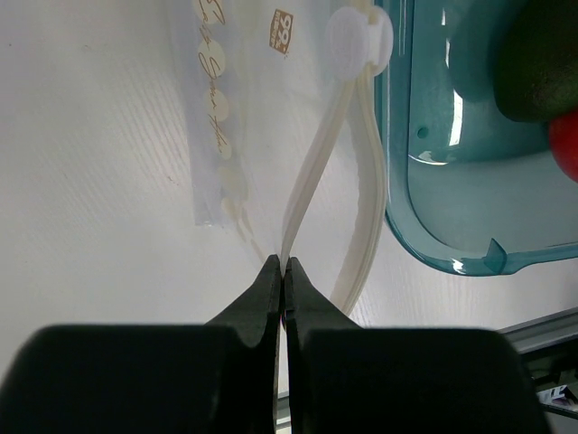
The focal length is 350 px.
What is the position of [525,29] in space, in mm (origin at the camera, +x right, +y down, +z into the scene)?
(128, -104, 190)

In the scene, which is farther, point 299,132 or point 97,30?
point 299,132

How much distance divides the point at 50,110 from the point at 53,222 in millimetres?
81

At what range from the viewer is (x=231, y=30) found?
20.1cm

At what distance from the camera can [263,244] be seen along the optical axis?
11.14 inches

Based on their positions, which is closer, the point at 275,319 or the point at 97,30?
the point at 275,319

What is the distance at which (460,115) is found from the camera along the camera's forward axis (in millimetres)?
245

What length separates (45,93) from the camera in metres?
0.206

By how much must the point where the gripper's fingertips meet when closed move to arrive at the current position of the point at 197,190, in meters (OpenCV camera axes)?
(-0.064, -0.040, 0.100)

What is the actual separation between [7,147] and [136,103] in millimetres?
87

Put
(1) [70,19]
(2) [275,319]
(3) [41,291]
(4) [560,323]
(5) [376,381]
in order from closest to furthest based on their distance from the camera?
(5) [376,381], (2) [275,319], (1) [70,19], (3) [41,291], (4) [560,323]

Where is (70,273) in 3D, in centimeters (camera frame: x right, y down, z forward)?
(-17.0, 4.1, 27.1)

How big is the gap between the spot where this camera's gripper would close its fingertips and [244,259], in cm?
14.1

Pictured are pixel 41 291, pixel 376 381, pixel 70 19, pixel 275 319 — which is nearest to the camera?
pixel 376 381

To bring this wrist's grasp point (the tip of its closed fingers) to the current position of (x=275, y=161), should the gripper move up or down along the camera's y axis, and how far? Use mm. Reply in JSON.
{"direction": "up", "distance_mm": 60}

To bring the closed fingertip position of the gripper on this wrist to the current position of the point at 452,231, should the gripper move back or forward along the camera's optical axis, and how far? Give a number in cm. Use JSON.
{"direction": "forward", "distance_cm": 5.9}

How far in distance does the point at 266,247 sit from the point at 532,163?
214 millimetres

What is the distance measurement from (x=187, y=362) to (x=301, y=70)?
0.214m

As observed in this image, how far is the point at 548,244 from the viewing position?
21.4 cm

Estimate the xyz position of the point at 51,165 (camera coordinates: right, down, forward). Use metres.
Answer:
(-0.156, -0.036, 0.228)

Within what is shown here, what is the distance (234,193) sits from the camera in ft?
0.836

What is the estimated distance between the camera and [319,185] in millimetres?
262

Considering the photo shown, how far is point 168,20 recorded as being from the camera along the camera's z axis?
19.5cm

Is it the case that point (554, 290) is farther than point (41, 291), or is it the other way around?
point (554, 290)

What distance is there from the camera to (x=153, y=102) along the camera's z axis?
0.216 meters

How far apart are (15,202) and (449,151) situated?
1.008 ft

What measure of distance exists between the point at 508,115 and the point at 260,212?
0.576ft
